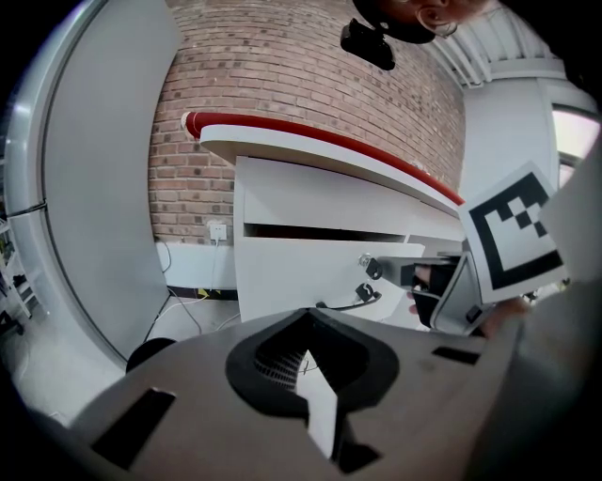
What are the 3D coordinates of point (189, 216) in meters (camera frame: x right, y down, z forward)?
(-0.590, -0.116, 0.632)

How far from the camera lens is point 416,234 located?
27.1 centimetres

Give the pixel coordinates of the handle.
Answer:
(371, 302)

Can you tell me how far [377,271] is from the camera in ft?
0.549

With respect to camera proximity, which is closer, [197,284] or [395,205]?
[395,205]

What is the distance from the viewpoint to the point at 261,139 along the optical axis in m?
0.090

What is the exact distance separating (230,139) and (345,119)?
85.7 centimetres

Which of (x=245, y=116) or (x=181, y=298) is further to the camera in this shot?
(x=181, y=298)

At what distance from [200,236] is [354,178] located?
80.6 cm

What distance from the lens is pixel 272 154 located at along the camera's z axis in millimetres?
123

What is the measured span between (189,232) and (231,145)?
2.608 feet

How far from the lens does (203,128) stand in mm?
77

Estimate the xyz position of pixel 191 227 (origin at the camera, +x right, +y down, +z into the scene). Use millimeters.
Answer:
(-595, -58, 656)

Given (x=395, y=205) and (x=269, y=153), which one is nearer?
(x=269, y=153)

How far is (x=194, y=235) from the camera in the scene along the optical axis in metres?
0.674

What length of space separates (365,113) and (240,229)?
980mm

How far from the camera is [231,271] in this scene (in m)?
0.770

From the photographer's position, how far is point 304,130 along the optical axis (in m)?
0.099
